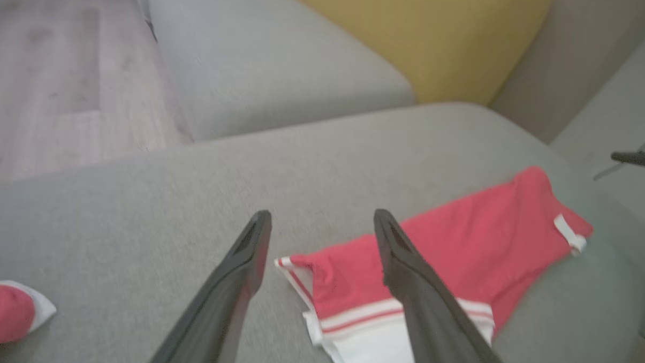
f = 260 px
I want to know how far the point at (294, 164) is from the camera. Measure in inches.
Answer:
13.4 in
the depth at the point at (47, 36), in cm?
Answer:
123.0 cm
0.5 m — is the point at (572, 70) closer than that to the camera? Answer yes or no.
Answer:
no
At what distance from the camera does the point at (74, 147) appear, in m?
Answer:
0.776 m
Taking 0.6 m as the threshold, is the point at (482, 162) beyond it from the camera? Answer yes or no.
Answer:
no
